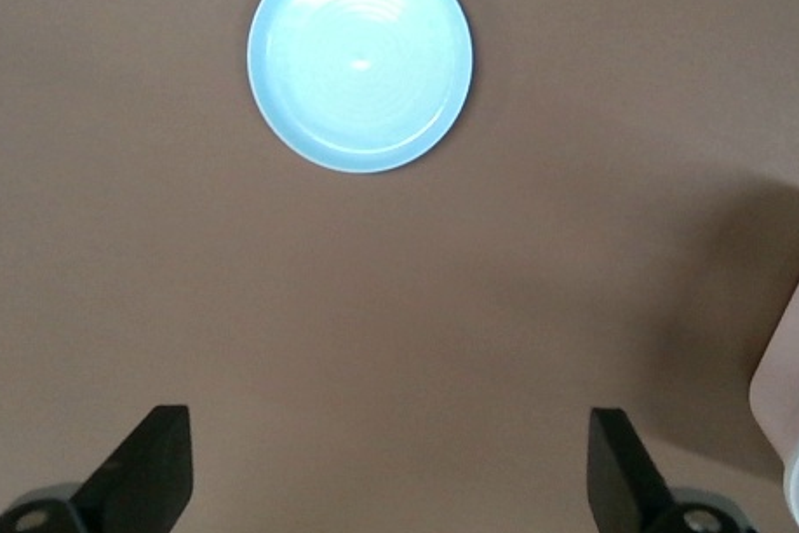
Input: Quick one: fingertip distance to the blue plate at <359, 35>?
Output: 44.1 centimetres.
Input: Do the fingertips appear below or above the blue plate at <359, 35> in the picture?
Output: Below.
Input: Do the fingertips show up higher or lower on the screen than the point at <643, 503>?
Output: Higher.
